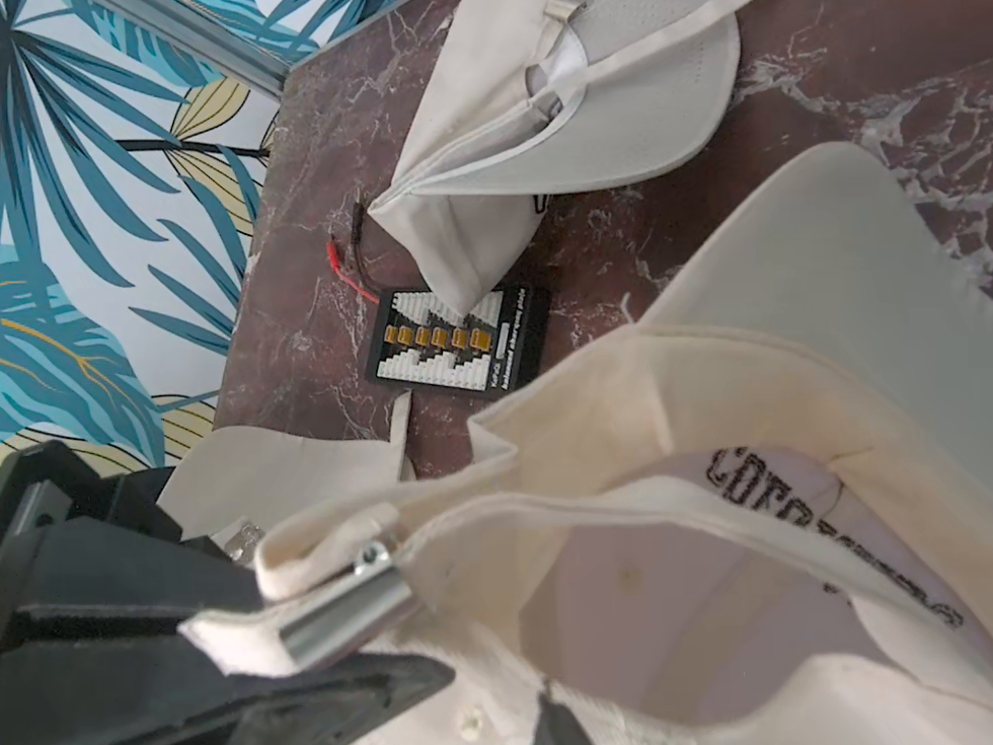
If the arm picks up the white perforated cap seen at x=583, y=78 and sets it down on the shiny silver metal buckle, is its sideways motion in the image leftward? yes
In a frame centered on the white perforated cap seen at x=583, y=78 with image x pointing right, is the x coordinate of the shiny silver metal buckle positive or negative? negative
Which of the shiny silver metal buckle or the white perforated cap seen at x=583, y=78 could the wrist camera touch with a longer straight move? the white perforated cap
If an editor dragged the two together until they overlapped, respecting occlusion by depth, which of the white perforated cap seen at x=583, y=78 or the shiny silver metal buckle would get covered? the white perforated cap
